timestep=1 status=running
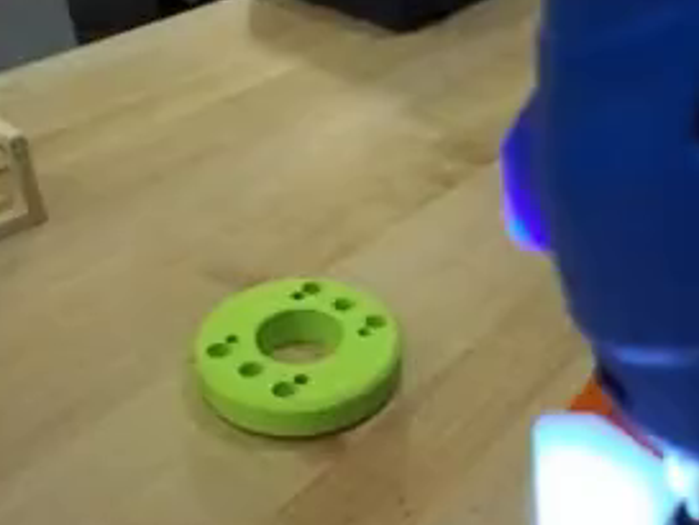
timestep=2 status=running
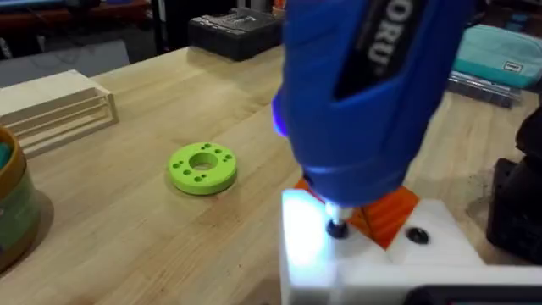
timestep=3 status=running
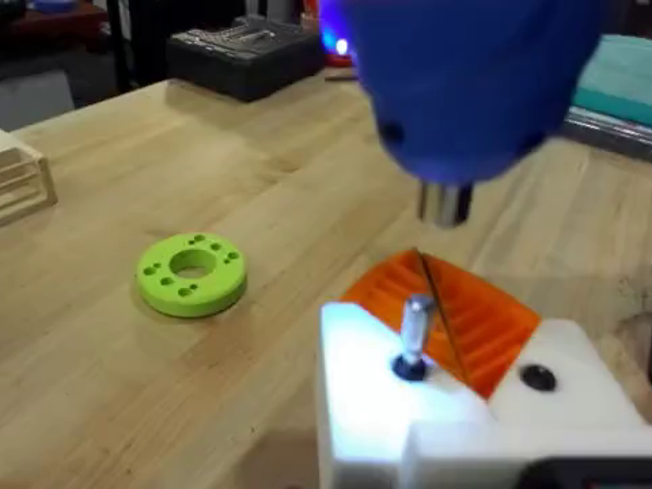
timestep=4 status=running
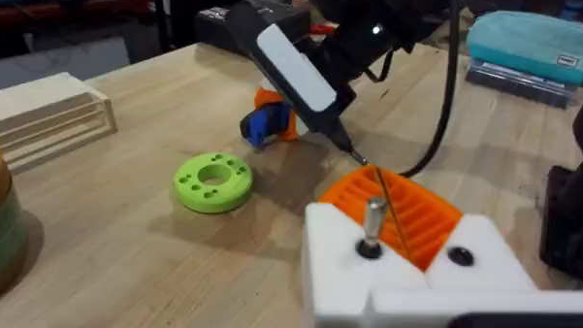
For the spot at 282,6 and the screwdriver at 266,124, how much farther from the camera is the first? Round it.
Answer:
38 centimetres
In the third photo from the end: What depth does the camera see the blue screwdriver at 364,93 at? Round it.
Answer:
10 centimetres
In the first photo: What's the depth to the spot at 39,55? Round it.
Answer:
161 centimetres
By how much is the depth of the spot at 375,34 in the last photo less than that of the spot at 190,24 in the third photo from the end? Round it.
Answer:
40 centimetres
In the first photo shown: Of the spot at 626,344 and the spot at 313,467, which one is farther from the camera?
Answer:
the spot at 313,467
